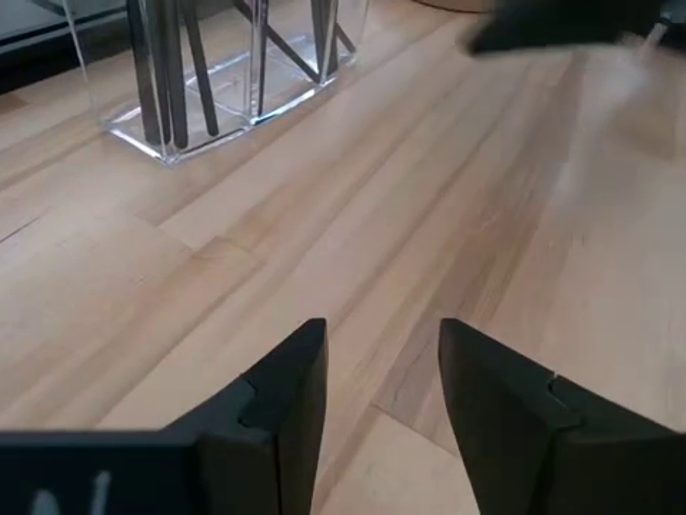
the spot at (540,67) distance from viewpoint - 38.2 cm.
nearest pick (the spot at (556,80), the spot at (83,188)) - The spot at (83,188).
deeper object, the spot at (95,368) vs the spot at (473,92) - The spot at (473,92).
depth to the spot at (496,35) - 24.6 cm.
